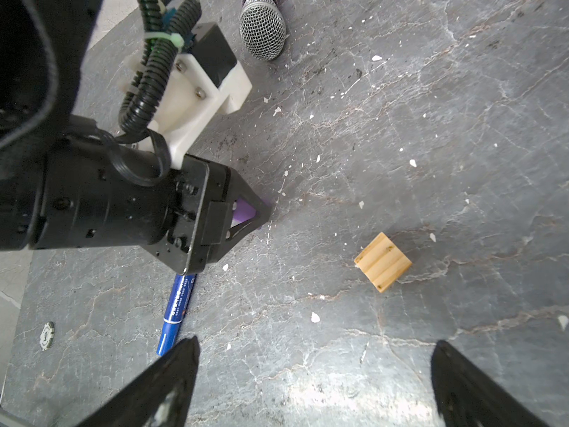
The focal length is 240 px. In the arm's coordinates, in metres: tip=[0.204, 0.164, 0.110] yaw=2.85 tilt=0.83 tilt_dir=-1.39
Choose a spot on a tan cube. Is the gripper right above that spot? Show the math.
Tan cube: pixel (382, 262)
Going straight down, the gripper lands at: (371, 316)
Gap right in the image ≈ 0.014 m
Gap up in the image ≈ 0.037 m
Image right, in the arm's axes = (cos(yaw), sin(yaw)) = (cos(2.85), sin(2.85)) = (-0.958, 0.287)
Image up, in the arm's axes = (-sin(yaw), cos(yaw)) = (-0.287, -0.958)
Move = gap right × image right + gap up × image up = 0.014 × (-0.958, 0.287) + 0.037 × (-0.287, -0.958) = (-0.024, -0.031) m
New position = tip + move = (0.204, 0.164) + (-0.024, -0.031) = (0.180, 0.133) m
Length of the move = √((-0.024)² + (-0.031)²) = 0.039 m
Lined up (within 0.02 m)? 0.039 ≥ 0.02, so no
